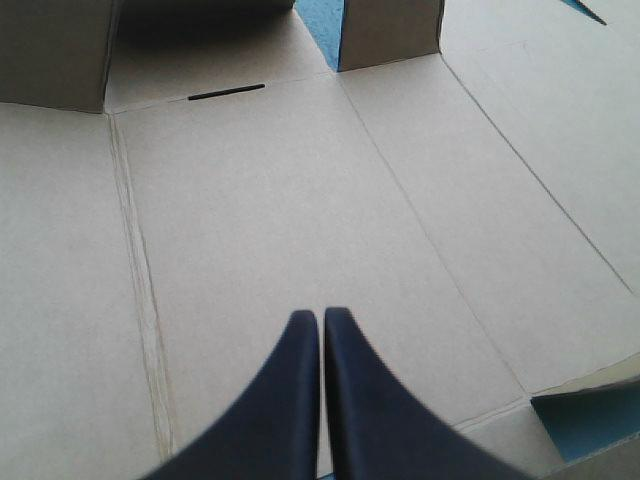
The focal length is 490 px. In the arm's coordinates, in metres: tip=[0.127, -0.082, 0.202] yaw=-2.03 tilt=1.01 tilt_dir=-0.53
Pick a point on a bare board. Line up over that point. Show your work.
Bare board: pixel (261, 201)
Going straight down, the gripper lands at: (293, 464)
Gap right in the picture ~ -0.022 m
Gap up in the picture ~ 0.159 m
Picture right, in the arm's axes = (cos(yaw), sin(yaw)) = (cos(-2.03), sin(-2.03)) = (-0.443, -0.896)
Picture up, in the arm's axes = (-sin(yaw), cos(yaw)) = (0.896, -0.443)
Move = gap right * picture right + gap up * picture up = -0.022 * (-0.443, -0.896) + 0.159 * (0.896, -0.443) = (0.152, -0.051) m
New position = tip + move = (0.127, -0.082) + (0.152, -0.051) = (0.279, -0.133) m
Length of the move = sqrt(0.152**2 + (-0.051)**2) = 0.160 m
Lined up before the move (within 0.02 m)? 0.160 >= 0.02, so no
